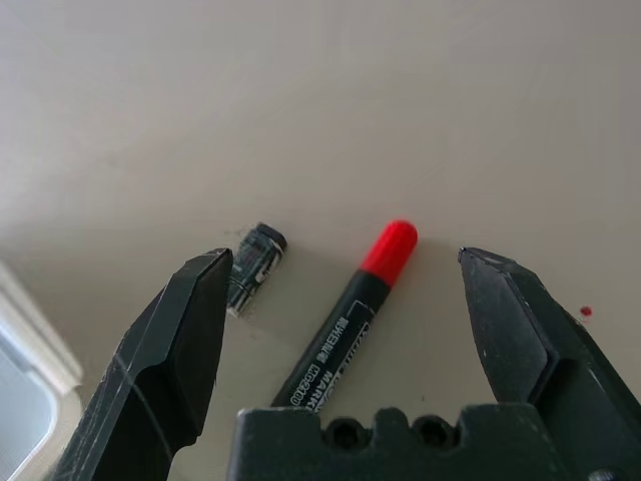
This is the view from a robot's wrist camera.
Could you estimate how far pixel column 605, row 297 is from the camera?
167 mm.
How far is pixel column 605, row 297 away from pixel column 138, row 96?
294 mm.
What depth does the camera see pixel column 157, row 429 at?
77 mm.
